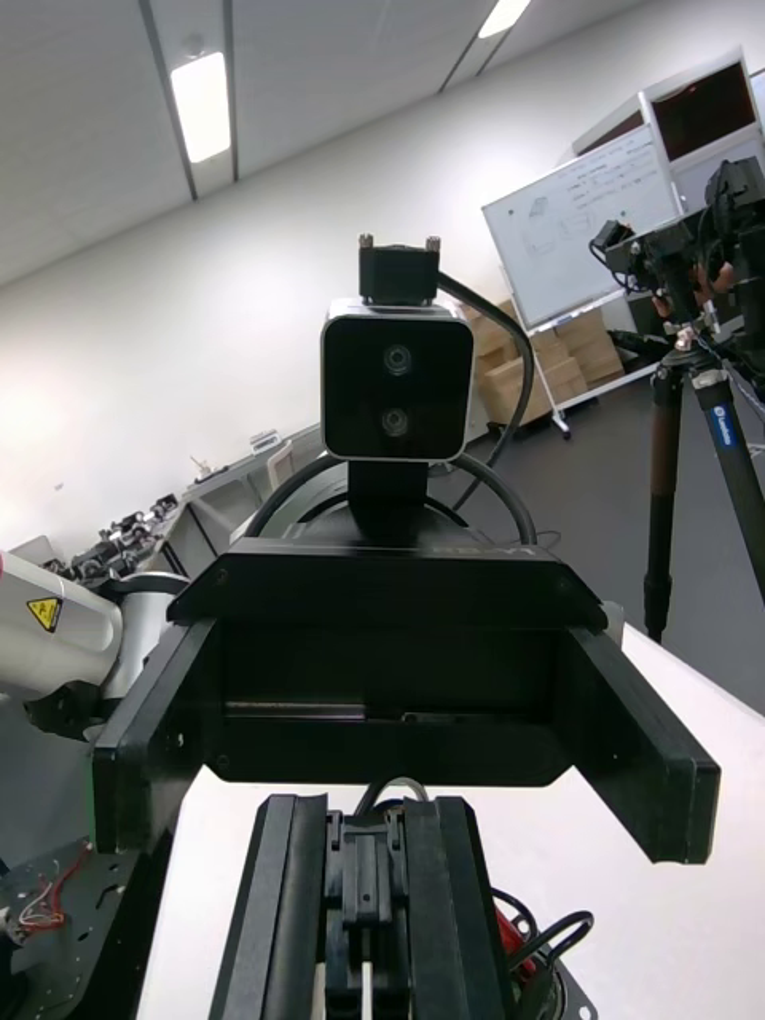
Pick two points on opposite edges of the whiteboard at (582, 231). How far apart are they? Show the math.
Actual size ≈ 127.0 cm
Edge pixels: (505, 270), (672, 187)
Size in pixels = sqrt((672 - 505)^2 + (270 - 187)^2) = 186 px
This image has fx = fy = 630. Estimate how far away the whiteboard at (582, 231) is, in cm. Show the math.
Depth = focal length * actual size / size in pixels = 630 * 127.0 / 186 = 430.2 cm
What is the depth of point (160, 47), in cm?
306.3
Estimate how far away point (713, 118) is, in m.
4.336
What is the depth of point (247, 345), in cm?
489.0
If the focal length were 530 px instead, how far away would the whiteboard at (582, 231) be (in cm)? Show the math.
Depth = focal length * actual size / size in pixels = 530 * 127.0 / 186 = 361.9 cm
